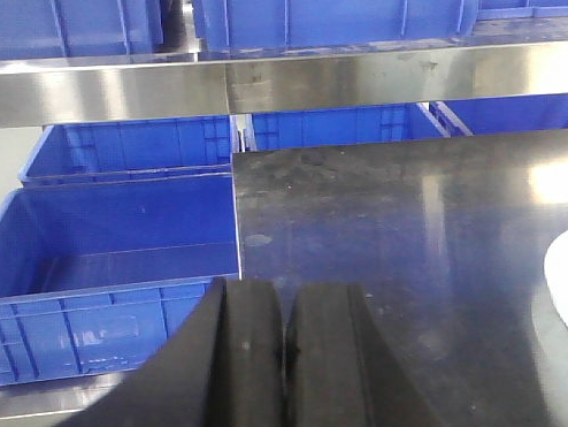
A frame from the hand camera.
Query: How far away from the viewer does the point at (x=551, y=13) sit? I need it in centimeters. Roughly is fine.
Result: About 73 centimeters.
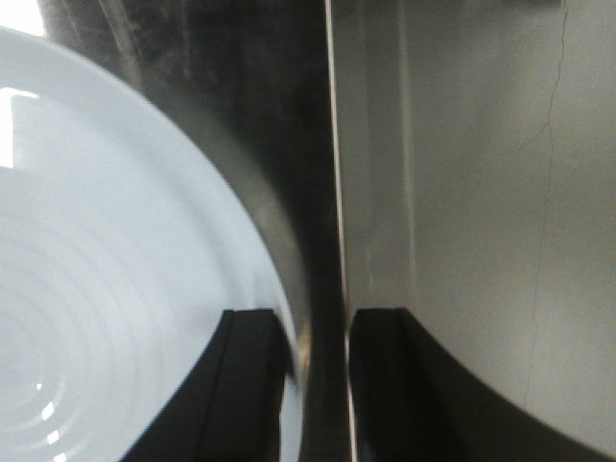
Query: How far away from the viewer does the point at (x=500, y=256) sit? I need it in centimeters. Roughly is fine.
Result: About 87 centimeters.
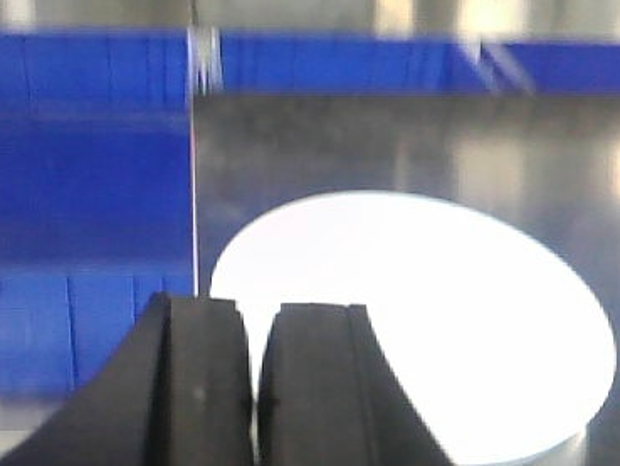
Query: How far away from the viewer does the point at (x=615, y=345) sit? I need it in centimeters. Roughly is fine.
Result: About 42 centimeters.
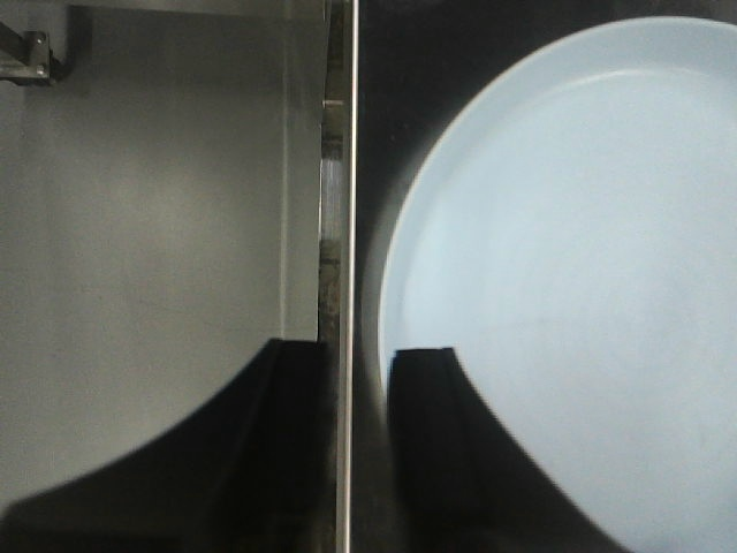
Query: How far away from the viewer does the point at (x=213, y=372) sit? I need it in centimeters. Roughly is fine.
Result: About 92 centimeters.
